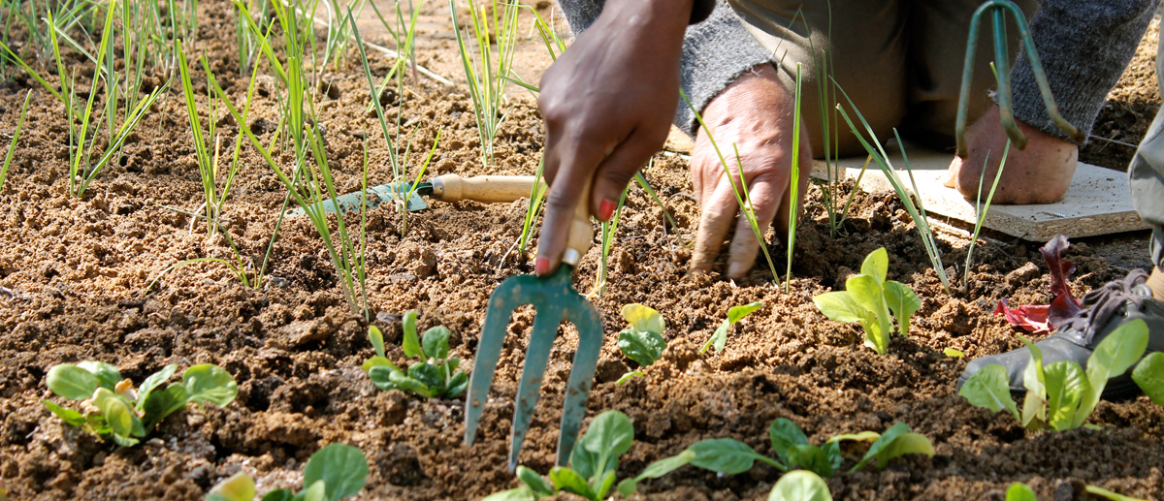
Physically, the green sprout located at (130, 402) is about 12.3 centimeters in length.
The trowel wooden handle located at (482, 187) is roughly 2.7 centimeters across.
A grasp on the metal fork tine located at (578, 374) requires a jaw opening of about 1.3 centimeters.
